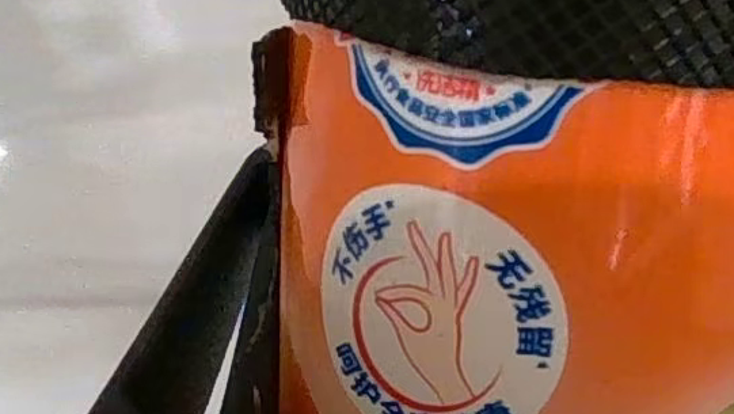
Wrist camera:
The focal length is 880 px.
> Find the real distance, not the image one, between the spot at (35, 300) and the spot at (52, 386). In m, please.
approx 0.055 m
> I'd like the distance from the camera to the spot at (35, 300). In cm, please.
Depth: 43.4 cm.
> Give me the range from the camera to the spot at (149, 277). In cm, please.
Estimated at 44.1 cm.
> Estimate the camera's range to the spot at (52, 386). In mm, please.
It's 461 mm away.
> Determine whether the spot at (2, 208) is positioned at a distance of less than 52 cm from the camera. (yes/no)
Yes
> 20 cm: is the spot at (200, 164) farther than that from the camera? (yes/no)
Yes
